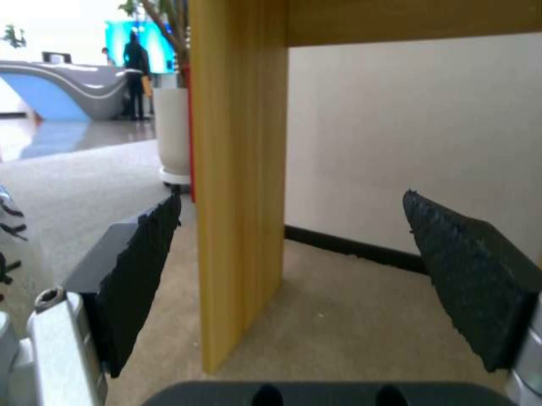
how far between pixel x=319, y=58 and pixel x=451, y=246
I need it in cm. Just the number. 97.2
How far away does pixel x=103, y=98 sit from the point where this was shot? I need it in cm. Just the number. 370.4
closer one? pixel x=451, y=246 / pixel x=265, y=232 pixel x=451, y=246
